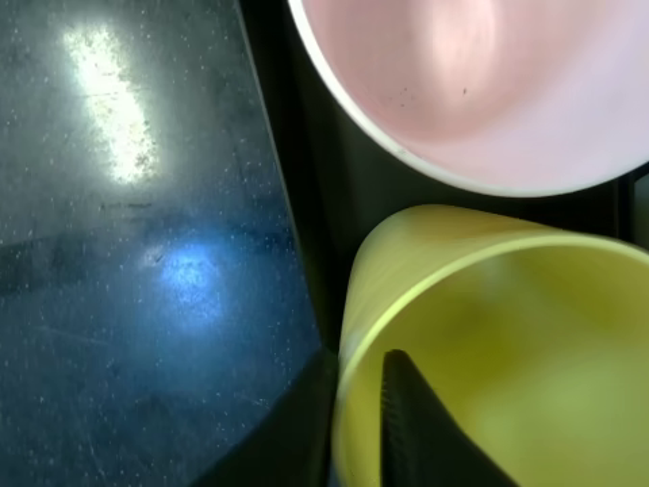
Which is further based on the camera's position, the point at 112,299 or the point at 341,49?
the point at 112,299

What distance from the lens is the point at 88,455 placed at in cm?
17.9

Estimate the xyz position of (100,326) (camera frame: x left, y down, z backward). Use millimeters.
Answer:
(84, 31, -166)

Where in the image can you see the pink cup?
(523,81)

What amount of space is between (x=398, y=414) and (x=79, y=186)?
135mm

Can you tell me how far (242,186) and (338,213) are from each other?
0.119 feet

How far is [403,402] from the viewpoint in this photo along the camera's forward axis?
2.98 inches

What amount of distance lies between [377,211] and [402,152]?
0.089 meters

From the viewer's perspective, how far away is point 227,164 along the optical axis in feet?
0.514

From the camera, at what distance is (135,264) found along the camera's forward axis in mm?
162

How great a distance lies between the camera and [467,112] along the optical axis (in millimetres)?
142

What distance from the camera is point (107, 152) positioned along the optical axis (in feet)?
0.499

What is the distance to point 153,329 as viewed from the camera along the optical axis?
16.9cm

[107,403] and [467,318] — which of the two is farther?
[107,403]

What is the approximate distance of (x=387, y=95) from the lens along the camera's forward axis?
14.2 cm

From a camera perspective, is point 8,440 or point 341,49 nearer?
point 341,49

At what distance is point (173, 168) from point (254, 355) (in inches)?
3.07

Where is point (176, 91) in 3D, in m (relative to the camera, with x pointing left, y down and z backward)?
(0.050, -0.052, -0.149)
